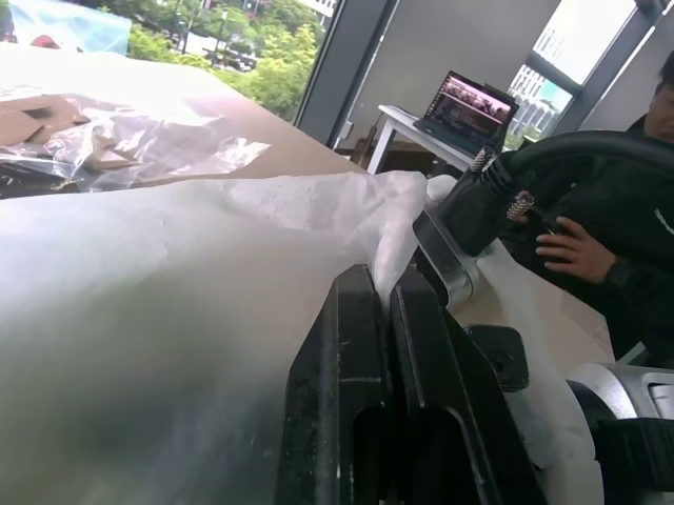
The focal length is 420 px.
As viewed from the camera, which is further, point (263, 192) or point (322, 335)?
point (263, 192)

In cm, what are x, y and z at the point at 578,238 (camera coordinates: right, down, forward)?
(49.8, -3.4, 85.6)

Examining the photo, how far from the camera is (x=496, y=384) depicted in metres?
0.063

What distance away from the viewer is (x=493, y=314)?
0.372 feet

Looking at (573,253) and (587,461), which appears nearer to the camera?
(587,461)

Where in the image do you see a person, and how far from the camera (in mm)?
[596,247], 852 mm

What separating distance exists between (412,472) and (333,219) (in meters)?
0.072

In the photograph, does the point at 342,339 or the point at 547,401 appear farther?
the point at 547,401

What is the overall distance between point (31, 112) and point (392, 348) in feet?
1.289

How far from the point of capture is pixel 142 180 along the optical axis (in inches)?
13.72

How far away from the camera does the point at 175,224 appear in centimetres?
9.9

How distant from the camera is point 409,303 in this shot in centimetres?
7.4

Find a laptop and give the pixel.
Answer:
[475,103]

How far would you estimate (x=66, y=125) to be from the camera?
0.346m

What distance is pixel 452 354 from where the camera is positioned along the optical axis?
0.065 m

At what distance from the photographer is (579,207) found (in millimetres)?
918

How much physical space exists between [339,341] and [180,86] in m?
0.655

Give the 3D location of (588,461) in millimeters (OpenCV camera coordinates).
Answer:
(59, 49, 97)

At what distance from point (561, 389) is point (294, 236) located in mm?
79
